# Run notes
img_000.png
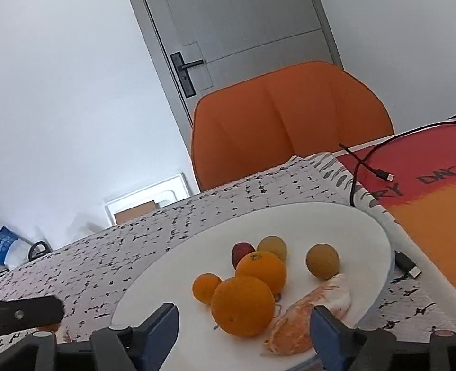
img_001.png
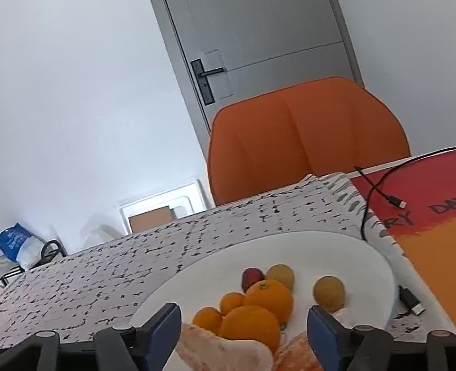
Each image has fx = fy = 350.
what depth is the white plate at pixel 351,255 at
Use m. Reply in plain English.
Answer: Along the camera's viewing axis, the white plate at pixel 351,255 is 0.263 meters out.
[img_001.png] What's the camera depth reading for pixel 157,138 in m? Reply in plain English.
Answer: Pixel 157,138 has a depth from the camera of 1.788 meters.
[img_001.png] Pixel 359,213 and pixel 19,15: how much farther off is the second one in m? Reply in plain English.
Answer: The difference in camera distance, pixel 19,15 minus pixel 359,213, is 1.236 meters.
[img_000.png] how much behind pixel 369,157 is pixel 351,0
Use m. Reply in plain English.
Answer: Pixel 351,0 sits deeper in the scene than pixel 369,157, by 0.762 meters.
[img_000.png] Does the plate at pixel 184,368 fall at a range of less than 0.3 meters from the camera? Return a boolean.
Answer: true
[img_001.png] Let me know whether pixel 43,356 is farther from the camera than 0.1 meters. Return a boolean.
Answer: false
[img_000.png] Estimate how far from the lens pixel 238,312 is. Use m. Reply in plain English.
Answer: The depth of pixel 238,312 is 0.209 meters.
